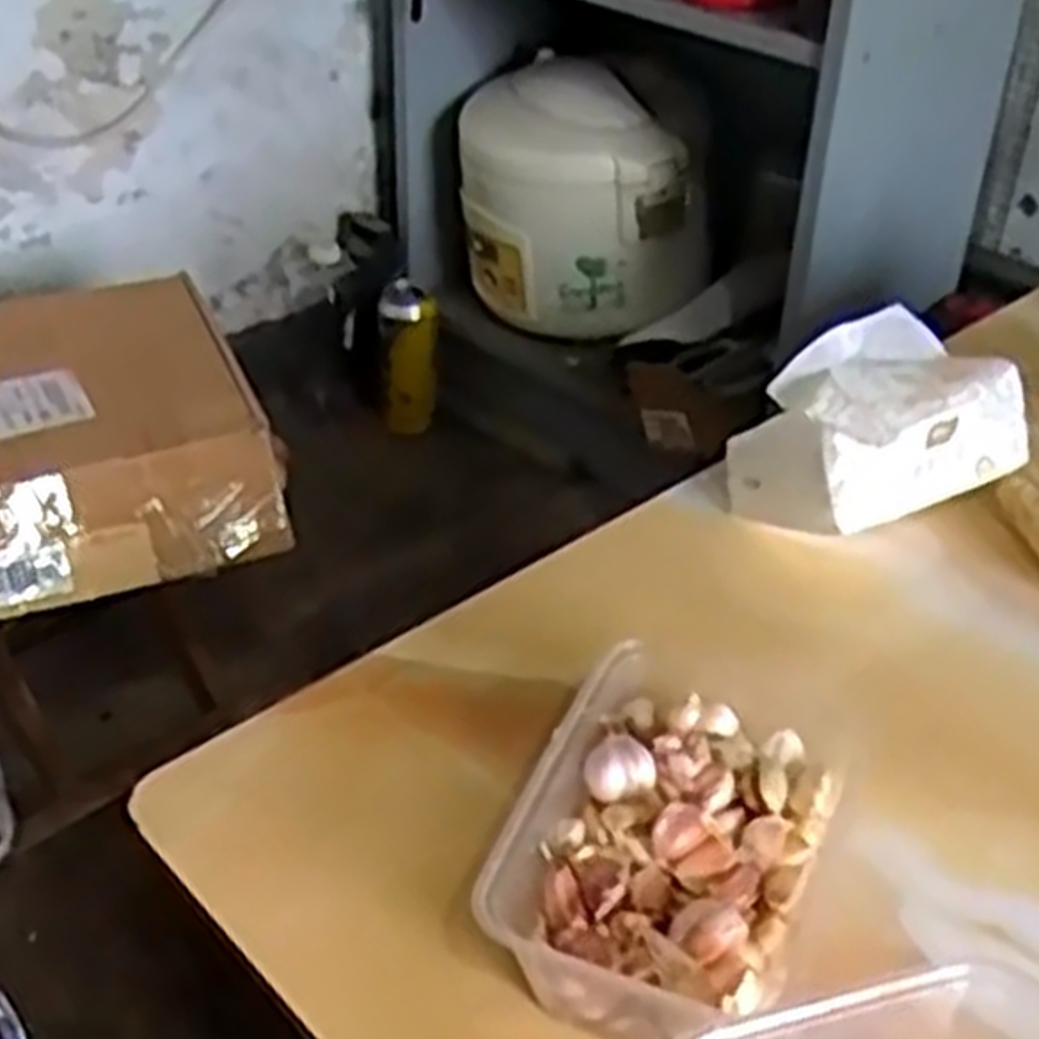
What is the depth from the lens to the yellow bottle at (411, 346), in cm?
144.1
